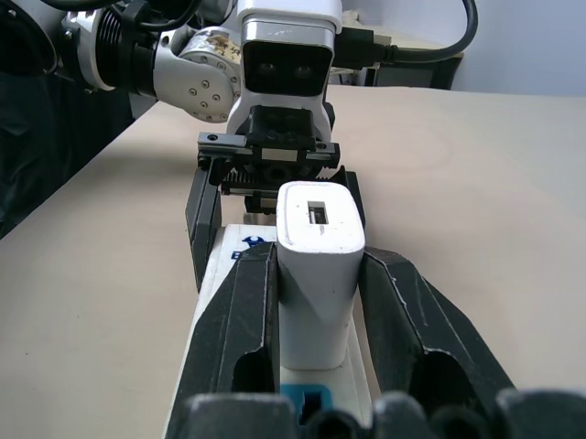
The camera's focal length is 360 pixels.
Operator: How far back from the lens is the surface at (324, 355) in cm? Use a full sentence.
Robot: The distance between the camera and the surface at (324, 355) comes out to 10.6 centimetres.
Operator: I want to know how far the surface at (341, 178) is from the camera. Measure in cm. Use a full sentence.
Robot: Measured from the camera, the surface at (341, 178) is 20.0 centimetres away.
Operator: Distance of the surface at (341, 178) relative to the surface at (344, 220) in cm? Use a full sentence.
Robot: The surface at (344, 220) and the surface at (341, 178) are 10.7 centimetres apart.
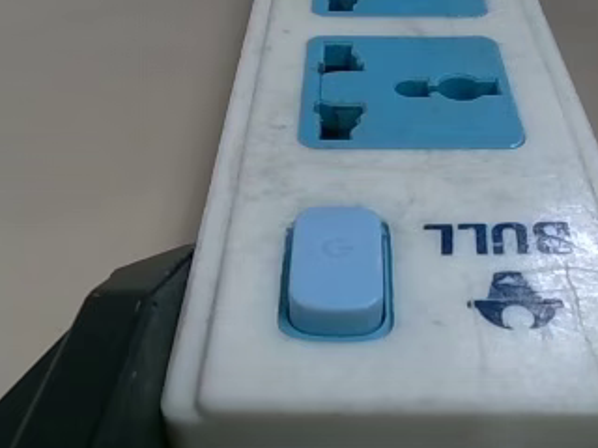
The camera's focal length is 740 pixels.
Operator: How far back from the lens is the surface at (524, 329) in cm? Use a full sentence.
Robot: The distance between the camera and the surface at (524, 329) comes out to 7.8 centimetres.
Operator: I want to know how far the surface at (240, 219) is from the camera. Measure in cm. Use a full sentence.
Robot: Measured from the camera, the surface at (240, 219) is 9.2 centimetres away.
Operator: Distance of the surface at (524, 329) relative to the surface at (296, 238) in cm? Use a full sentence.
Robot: The surface at (296, 238) and the surface at (524, 329) are 2.7 centimetres apart.
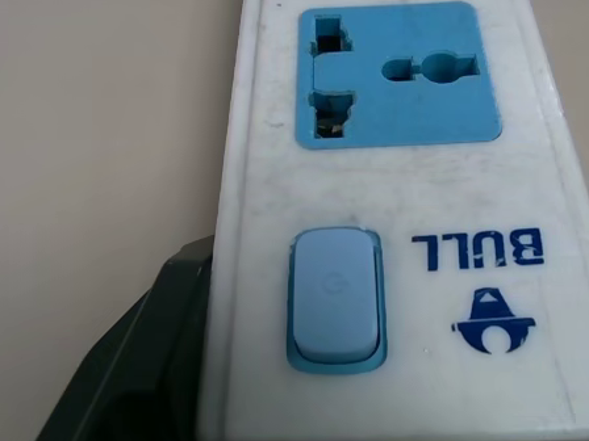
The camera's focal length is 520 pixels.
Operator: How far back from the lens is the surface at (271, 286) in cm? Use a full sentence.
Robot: The distance between the camera and the surface at (271, 286) comes out to 7.3 centimetres.
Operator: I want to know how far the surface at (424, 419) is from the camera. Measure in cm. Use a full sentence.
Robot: Measured from the camera, the surface at (424, 419) is 6.4 centimetres away.
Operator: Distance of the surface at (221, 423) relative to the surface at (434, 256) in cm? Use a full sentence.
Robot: The surface at (434, 256) and the surface at (221, 423) are 3.6 centimetres apart.
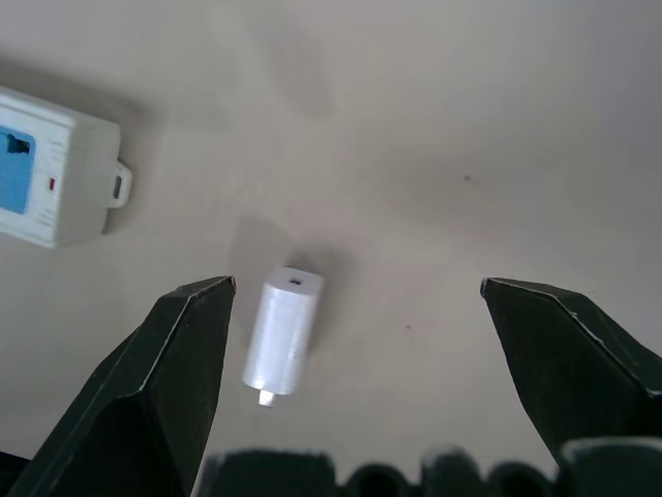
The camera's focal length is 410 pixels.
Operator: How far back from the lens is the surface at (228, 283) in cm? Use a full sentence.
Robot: The distance between the camera and the surface at (228, 283) comes out to 10.1 centimetres.
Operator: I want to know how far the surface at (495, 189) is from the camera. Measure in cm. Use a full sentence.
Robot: Measured from the camera, the surface at (495, 189) is 18.2 centimetres away.
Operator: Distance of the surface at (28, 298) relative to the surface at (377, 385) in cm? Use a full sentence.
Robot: The surface at (377, 385) and the surface at (28, 298) are 18.8 centimetres apart.
